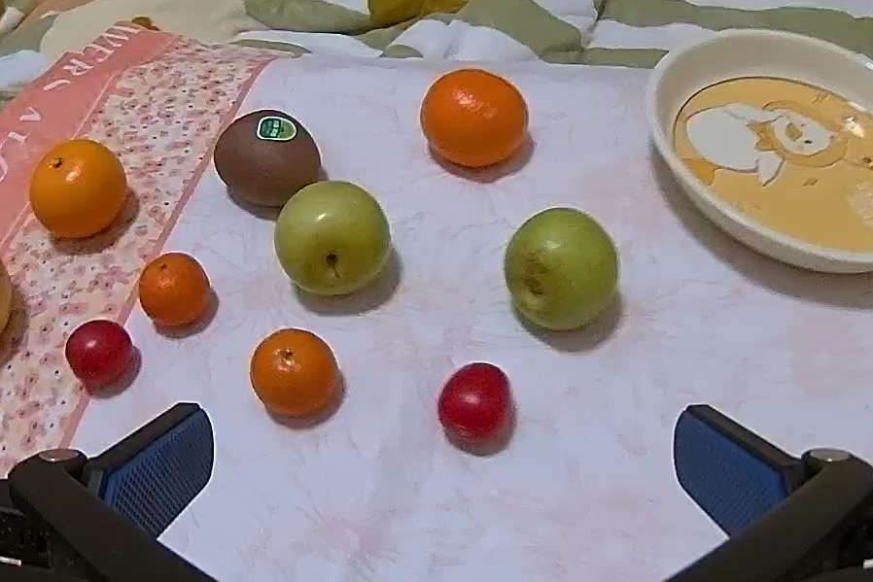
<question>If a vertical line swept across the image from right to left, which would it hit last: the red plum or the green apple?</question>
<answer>the green apple</answer>
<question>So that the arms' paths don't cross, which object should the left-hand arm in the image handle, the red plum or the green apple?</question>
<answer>the green apple</answer>
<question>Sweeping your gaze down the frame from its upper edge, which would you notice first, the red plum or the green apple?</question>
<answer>the green apple</answer>
